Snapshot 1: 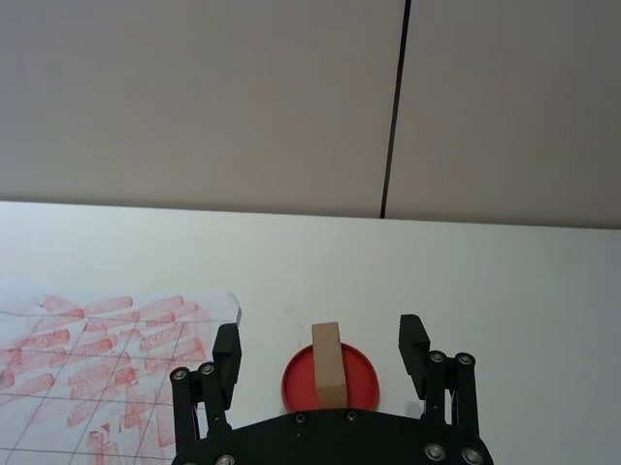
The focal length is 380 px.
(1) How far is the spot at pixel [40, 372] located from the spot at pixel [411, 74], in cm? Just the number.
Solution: 37.8
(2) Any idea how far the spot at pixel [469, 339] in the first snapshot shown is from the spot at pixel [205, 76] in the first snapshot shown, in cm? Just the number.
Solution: 32.5
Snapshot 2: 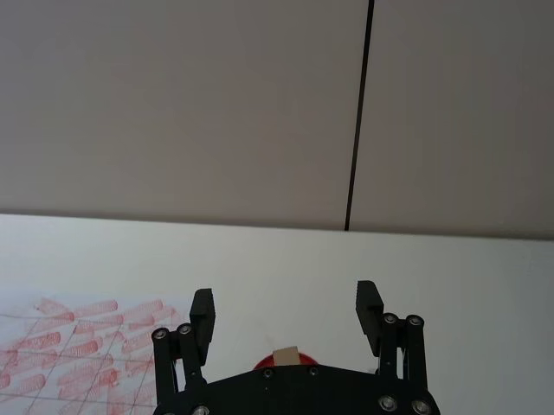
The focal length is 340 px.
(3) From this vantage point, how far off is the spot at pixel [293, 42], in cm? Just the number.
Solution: 31.0
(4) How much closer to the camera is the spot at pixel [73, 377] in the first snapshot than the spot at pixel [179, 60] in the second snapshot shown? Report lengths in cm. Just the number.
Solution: 6.0
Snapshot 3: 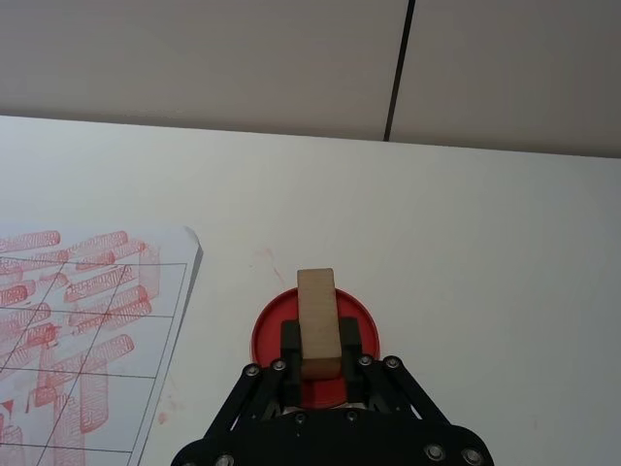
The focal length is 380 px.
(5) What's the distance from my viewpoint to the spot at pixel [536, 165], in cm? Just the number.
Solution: 30.5
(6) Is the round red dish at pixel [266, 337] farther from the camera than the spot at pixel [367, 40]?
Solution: No.
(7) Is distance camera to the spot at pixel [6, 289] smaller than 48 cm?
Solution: Yes.
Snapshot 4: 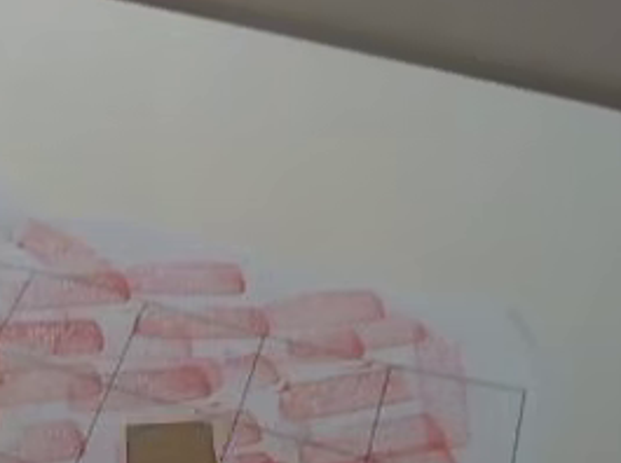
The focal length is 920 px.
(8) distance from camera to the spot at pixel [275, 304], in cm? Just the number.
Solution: 29.2
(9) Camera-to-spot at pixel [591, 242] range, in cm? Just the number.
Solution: 32.5
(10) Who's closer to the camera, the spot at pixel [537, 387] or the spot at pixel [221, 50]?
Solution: spot at pixel [537, 387]
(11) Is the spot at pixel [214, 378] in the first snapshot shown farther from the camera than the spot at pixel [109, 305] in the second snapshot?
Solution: No.
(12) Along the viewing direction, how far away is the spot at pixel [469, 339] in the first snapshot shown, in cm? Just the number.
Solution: 29.7
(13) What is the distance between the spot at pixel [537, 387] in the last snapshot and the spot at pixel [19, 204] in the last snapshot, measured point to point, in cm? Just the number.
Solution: 17.6
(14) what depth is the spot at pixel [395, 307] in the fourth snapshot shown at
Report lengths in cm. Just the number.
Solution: 29.7
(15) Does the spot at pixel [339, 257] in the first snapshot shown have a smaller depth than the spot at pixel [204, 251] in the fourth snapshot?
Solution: No.
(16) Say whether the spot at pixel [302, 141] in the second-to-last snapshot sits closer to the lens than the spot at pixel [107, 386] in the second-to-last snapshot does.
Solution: No.
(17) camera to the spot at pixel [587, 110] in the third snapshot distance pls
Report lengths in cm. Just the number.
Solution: 30.5
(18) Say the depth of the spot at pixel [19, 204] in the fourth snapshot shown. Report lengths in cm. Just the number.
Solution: 30.6
